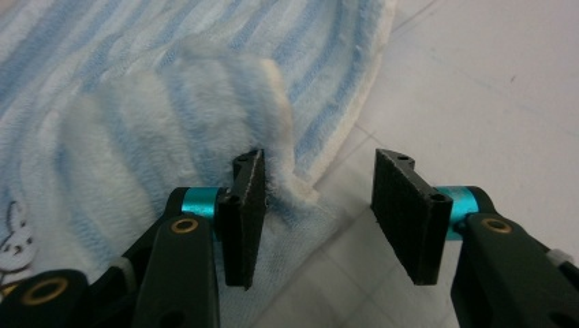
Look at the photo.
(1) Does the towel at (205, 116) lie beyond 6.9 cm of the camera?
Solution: yes
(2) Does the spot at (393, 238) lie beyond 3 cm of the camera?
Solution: yes
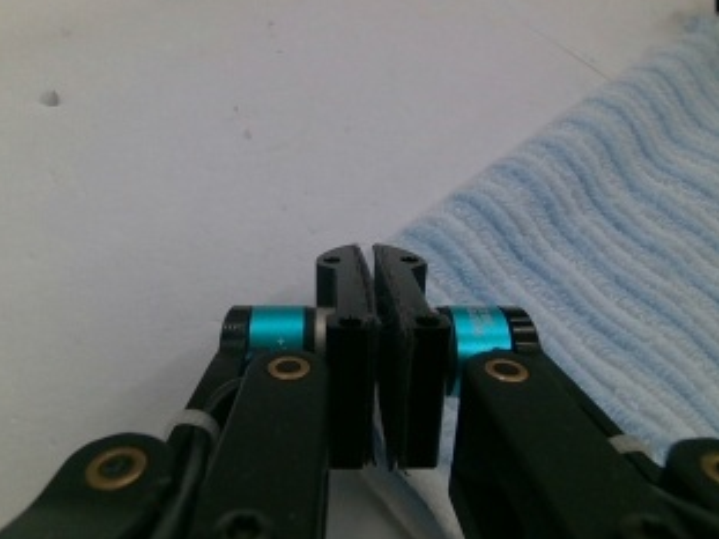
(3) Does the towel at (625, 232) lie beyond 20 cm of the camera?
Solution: no
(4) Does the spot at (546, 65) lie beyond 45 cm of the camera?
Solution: no
